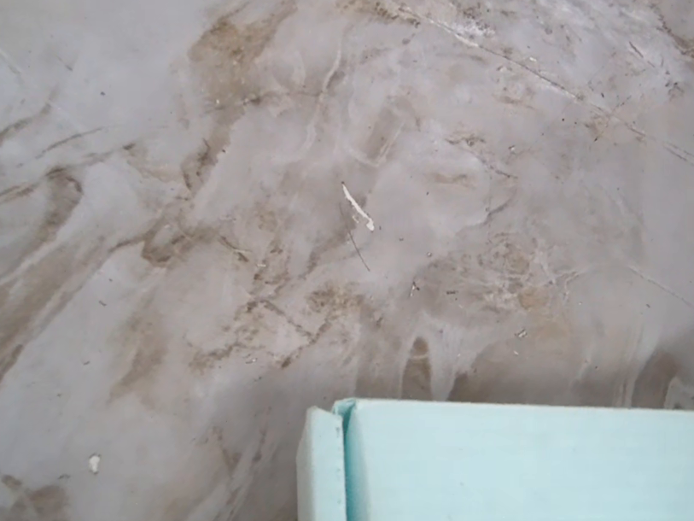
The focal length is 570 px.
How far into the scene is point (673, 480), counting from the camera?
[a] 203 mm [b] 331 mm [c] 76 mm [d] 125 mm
d
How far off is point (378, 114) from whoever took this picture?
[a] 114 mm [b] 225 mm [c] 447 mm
b
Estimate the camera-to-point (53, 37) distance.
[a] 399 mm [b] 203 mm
b
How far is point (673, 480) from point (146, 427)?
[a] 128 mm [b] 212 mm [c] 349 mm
a
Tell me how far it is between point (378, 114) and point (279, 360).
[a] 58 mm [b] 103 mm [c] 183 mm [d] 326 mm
b
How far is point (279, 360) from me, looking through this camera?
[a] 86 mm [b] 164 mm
b
